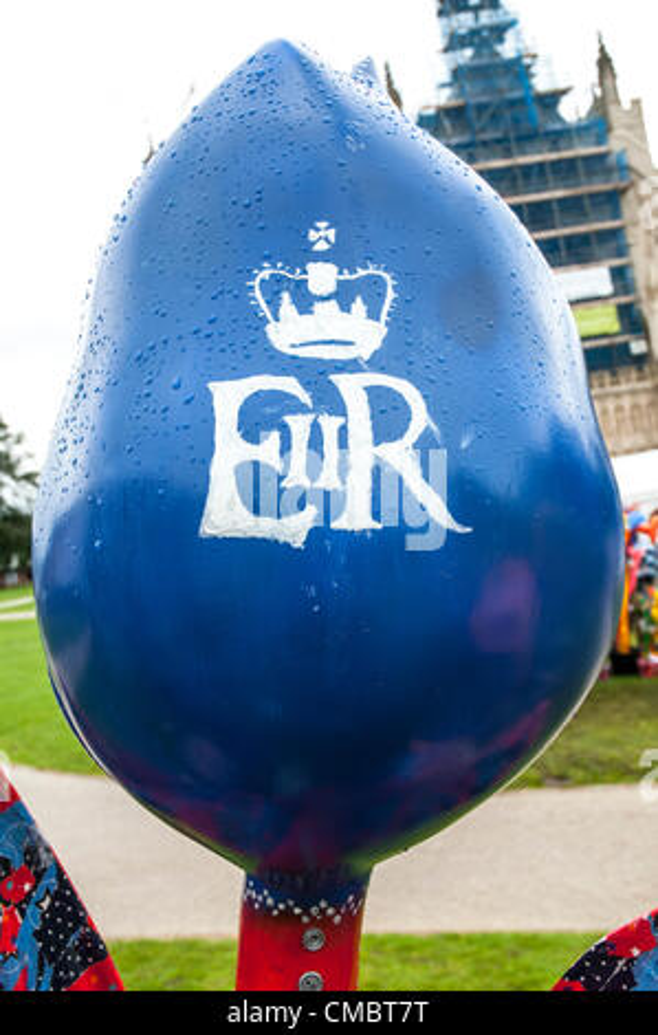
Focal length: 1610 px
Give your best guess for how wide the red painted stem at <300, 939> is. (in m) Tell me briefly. Approximately 0.14 m.
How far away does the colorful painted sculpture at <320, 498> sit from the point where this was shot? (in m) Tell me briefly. That's 1.56 m.
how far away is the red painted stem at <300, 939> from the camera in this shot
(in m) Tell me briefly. It's roughly 1.81 m from the lens.
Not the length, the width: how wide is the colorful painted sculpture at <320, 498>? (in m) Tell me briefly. 0.58 m or so.
